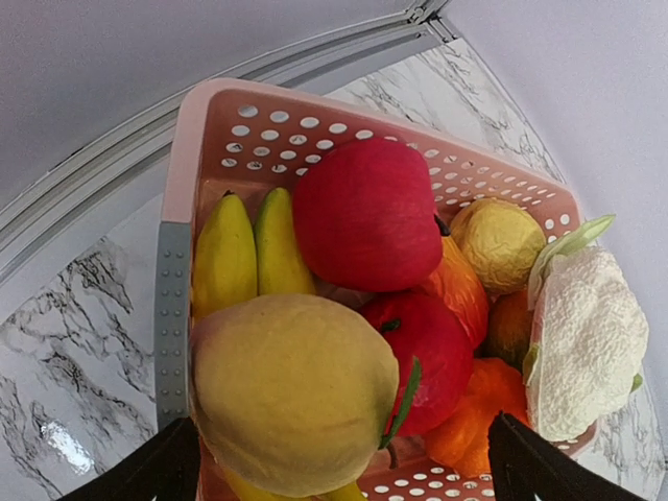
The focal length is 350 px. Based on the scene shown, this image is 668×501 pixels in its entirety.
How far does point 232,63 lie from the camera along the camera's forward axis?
26.6 centimetres

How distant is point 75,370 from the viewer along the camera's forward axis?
146 millimetres

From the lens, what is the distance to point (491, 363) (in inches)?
8.21

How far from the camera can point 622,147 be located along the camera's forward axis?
0.354m

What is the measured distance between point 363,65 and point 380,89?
0.034 meters

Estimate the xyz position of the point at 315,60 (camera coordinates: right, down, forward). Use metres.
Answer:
(-0.022, -0.181, 0.288)

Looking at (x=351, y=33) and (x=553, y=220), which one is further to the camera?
(x=351, y=33)

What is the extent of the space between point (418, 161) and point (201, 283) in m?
0.115

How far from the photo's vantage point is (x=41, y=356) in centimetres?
13.7

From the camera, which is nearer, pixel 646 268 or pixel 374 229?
pixel 374 229

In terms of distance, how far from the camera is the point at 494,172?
215 millimetres

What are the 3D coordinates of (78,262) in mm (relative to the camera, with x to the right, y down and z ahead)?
(-145, 3, 159)

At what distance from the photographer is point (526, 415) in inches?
6.90

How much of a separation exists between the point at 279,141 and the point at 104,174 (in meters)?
0.123

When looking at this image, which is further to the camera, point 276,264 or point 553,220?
point 553,220

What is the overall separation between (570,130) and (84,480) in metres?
0.609

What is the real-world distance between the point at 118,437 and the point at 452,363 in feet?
0.588

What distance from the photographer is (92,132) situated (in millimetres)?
199

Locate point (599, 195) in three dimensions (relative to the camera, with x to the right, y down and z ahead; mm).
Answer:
(383, -92, 419)

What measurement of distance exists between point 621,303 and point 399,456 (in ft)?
0.553

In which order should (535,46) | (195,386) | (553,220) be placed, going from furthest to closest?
(535,46) > (553,220) > (195,386)

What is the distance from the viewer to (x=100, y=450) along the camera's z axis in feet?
0.460

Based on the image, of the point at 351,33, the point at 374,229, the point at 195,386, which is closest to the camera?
the point at 195,386
